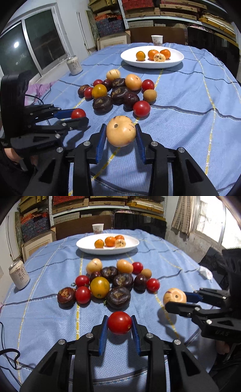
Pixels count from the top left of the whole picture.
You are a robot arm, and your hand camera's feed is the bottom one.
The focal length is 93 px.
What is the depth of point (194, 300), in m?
0.122
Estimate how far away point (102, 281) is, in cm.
15.9
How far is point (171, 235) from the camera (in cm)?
127.2
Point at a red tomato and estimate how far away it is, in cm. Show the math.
Location: (119, 324)
Endpoints: (107, 323), (132, 323)
Size in the image = 132 − 107 = 25 px
Physical size ≈ 2.9 cm
Distance from the camera = focal length × physical size / size in the image = 93 × 2.9 / 25 = 10.8 cm
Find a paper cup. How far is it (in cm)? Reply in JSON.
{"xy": [98, 228], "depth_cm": 43.6}
